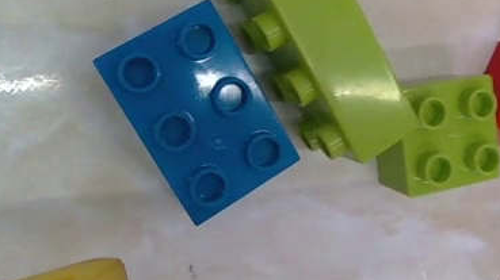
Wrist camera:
A grasp on the small blue studded plastic brick at 182,84 requires a jaw opening of about 30 millimetres.
Relative to the camera, the small blue studded plastic brick at 182,84 sits at a depth of 128 millimetres.
In real life, the small blue studded plastic brick at 182,84 is about 47 millimetres long.
